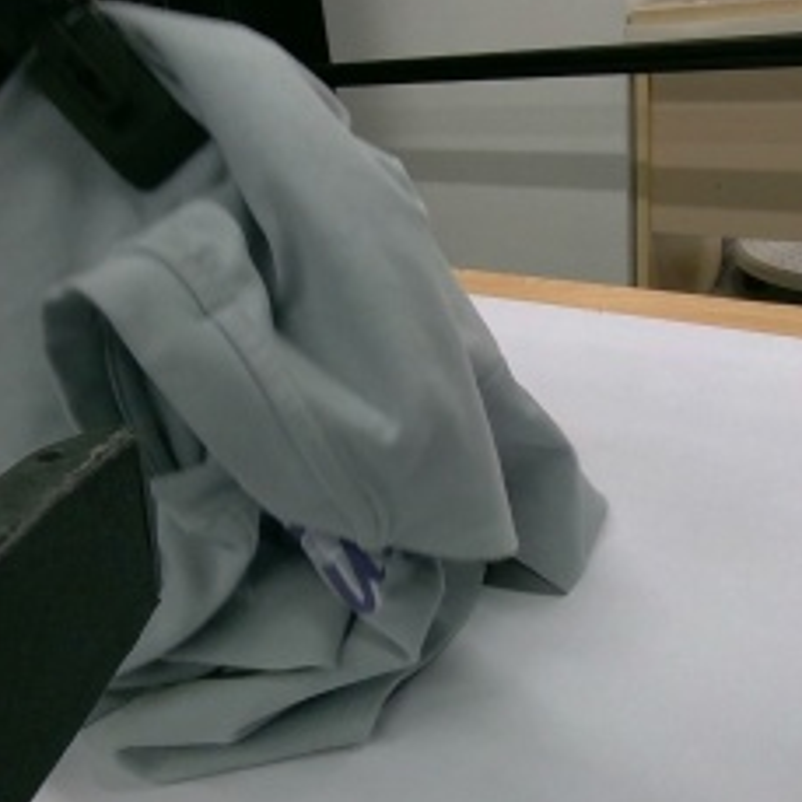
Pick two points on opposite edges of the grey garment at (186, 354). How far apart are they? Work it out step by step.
Real span ≈ 20.9 cm
Endpoints: (18, 79), (391, 689)
Apparent span = √((391 - 18)² + (689 - 79)²) = 715 px
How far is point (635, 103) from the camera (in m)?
1.45
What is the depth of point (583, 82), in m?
1.48
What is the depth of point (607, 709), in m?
0.24
